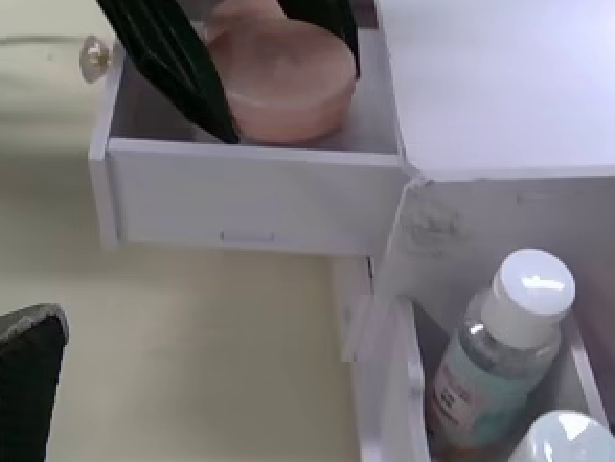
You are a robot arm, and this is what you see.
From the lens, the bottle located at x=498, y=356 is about 23.7 cm away.
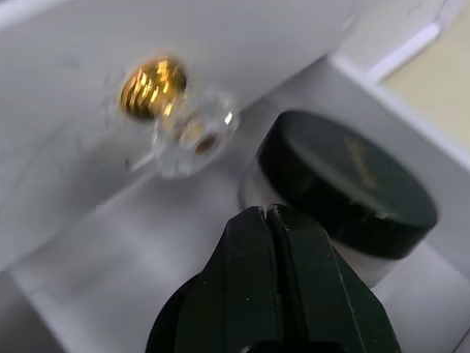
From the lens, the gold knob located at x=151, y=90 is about 7.8 cm away.
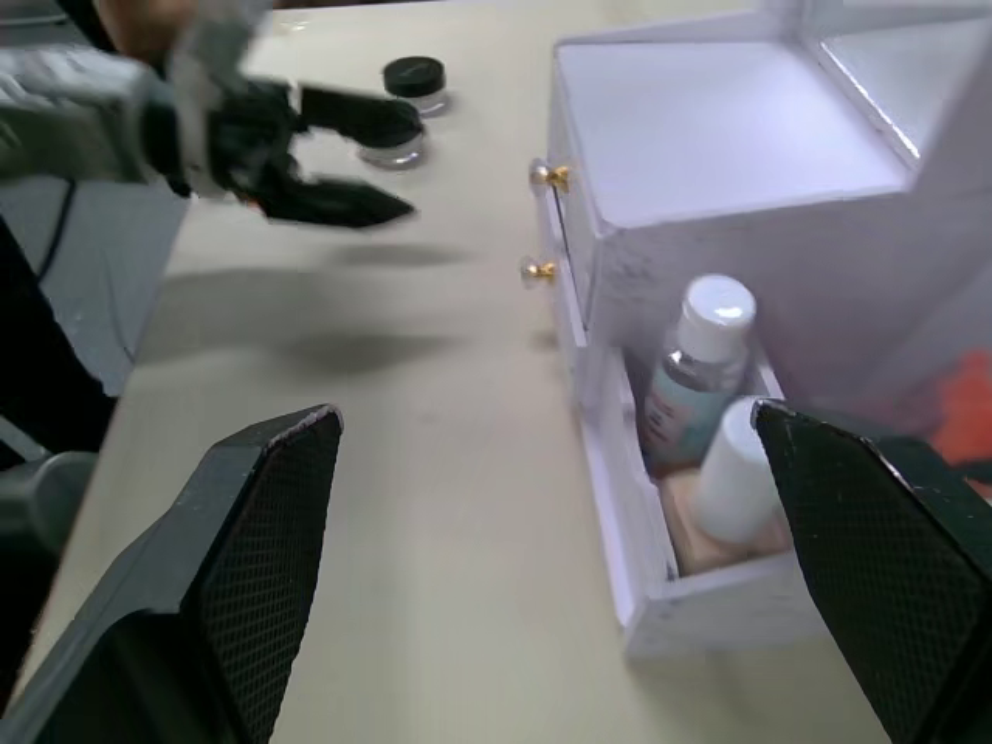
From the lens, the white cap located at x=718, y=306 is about 19.3 cm away.
